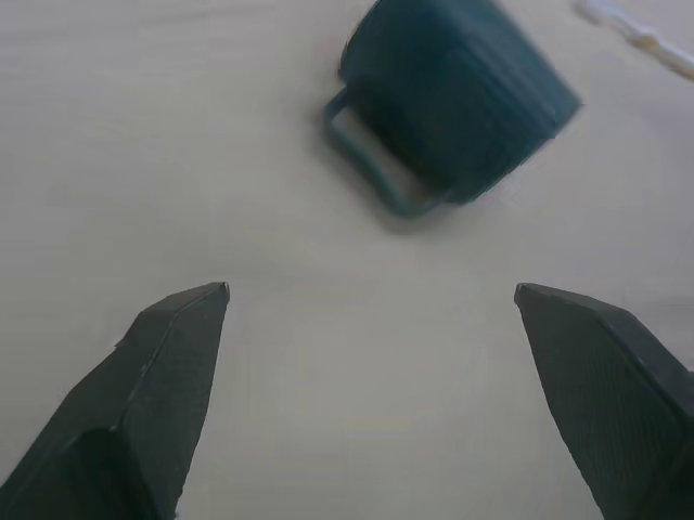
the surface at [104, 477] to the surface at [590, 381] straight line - 77 millimetres.
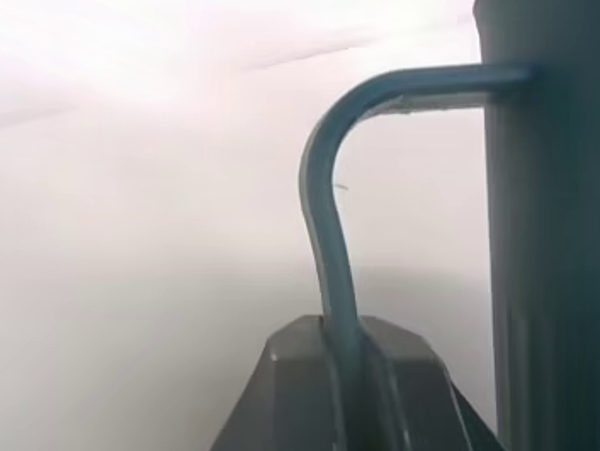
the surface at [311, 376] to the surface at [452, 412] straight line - 15 millimetres.
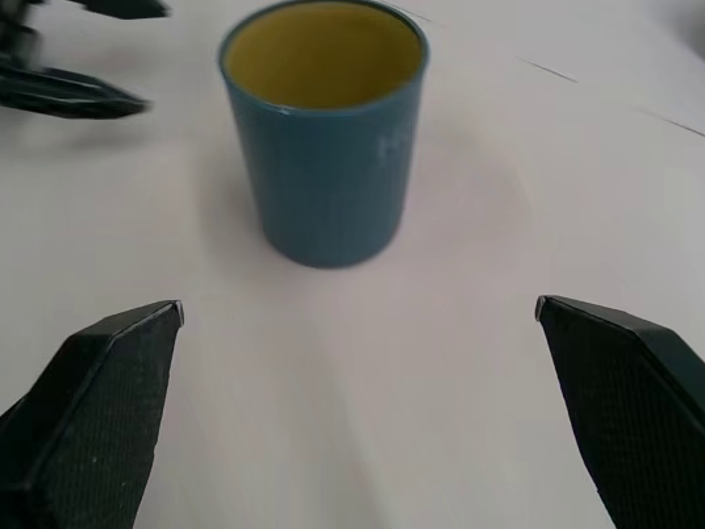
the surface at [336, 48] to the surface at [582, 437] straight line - 179 millimetres.
